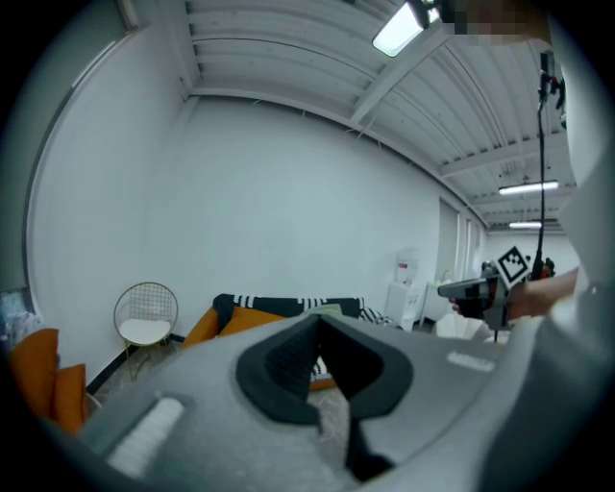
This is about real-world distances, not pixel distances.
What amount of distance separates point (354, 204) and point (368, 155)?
788 mm

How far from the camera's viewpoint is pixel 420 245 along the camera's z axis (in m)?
2.085

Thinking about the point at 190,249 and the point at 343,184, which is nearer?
the point at 190,249

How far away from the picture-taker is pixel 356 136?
65.88 inches

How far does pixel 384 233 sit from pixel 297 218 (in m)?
1.198

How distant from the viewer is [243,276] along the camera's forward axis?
137.3 cm

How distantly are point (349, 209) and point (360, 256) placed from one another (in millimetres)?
585

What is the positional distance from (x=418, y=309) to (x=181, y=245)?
363.6 centimetres

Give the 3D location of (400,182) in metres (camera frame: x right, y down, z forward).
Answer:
(1.339, -0.970, 1.911)

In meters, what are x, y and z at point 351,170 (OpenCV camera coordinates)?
(0.488, -0.943, 1.668)

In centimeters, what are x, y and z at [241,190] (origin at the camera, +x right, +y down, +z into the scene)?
(-71.2, -55.5, 132.9)

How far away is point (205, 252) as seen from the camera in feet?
4.094

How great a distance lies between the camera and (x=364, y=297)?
1.799 m

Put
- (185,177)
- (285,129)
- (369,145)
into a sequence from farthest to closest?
(369,145) → (285,129) → (185,177)

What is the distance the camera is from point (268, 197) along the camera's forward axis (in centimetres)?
141.2

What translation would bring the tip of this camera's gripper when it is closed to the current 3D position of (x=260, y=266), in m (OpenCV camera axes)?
(-0.530, 0.161, 1.310)

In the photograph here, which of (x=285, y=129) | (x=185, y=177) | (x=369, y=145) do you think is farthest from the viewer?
(x=369, y=145)

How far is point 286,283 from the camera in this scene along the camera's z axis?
1502 millimetres

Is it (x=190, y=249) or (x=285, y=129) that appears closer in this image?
(x=190, y=249)

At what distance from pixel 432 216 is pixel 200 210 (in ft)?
11.297

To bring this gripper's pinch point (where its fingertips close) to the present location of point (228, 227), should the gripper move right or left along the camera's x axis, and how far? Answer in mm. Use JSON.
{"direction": "left", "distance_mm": 837}

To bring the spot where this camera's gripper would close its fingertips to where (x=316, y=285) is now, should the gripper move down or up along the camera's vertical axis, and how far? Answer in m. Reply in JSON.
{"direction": "down", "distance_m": 0.402}

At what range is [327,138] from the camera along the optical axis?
155.9 centimetres

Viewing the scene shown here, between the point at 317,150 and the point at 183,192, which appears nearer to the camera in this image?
the point at 183,192

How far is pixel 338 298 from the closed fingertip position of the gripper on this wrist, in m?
1.704

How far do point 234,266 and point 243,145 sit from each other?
1293 millimetres

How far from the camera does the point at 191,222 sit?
118.8cm
